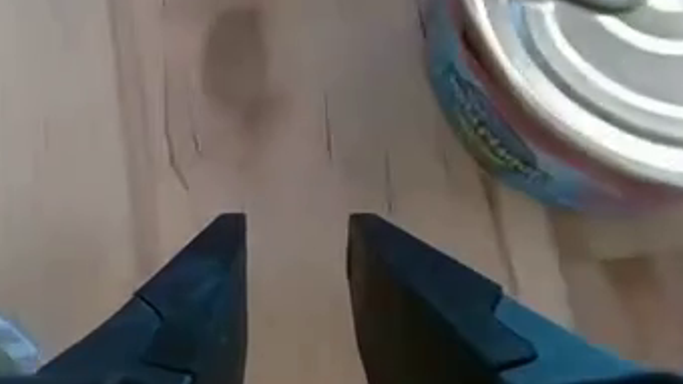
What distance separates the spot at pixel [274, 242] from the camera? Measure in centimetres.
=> 14.9 cm
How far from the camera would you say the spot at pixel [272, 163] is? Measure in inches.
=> 6.0 in
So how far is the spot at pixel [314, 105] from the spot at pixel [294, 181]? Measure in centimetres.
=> 1.9 cm
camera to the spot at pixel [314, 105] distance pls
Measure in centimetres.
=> 15.6 cm
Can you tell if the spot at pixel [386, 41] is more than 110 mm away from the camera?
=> yes
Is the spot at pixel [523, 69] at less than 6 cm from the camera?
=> no
